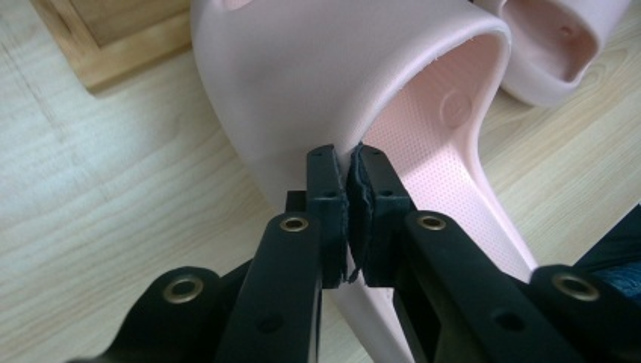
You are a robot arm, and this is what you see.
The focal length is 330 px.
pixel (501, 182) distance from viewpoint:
26.6 centimetres
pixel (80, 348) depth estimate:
18.8 centimetres
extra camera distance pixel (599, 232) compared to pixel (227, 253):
6.5 centimetres
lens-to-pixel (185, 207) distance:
21.3 centimetres
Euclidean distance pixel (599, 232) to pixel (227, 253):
30.6 centimetres
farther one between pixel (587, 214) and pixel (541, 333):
pixel (587, 214)
